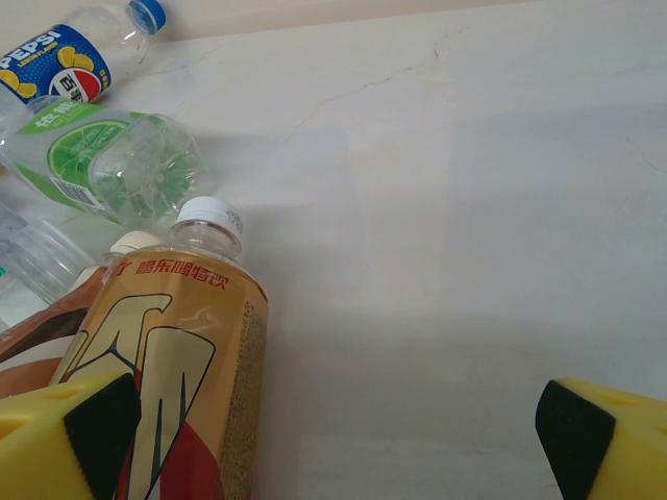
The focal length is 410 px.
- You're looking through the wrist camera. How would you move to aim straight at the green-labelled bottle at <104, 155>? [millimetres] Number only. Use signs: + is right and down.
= [-119, -22]
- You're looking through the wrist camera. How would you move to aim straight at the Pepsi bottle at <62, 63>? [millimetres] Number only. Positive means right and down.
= [-217, -60]
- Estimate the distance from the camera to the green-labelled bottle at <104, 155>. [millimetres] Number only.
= 208
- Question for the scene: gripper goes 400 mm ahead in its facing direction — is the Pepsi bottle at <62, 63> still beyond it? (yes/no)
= no
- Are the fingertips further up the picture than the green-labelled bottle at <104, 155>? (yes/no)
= no
